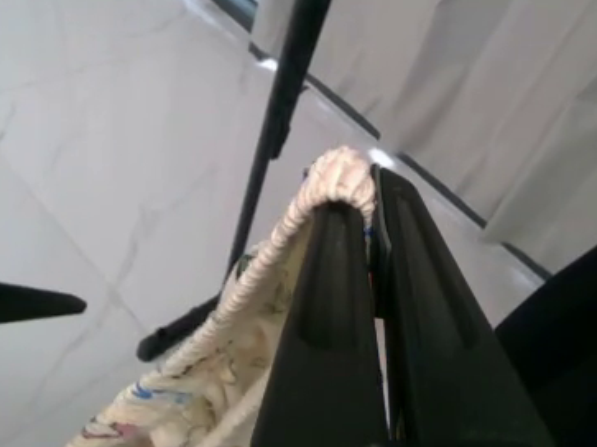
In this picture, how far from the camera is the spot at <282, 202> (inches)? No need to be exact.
55 inches.

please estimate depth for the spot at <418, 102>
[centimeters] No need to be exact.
146 centimeters.

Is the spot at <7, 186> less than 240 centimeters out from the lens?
Yes.

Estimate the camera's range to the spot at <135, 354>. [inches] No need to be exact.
41 inches.

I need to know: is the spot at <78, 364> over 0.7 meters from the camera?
Yes.

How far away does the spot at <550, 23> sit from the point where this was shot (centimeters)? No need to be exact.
117 centimeters.

